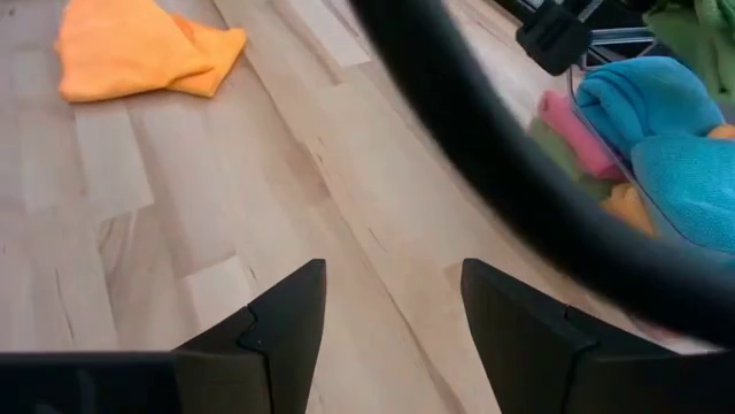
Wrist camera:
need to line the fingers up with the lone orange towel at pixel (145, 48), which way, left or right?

left

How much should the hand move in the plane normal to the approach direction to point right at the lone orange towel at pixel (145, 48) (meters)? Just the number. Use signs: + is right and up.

-0.245, 0.077

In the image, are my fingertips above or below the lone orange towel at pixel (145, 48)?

below

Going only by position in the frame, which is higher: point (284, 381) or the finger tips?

the finger tips

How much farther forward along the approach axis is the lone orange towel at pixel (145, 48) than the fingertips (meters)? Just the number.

0.328

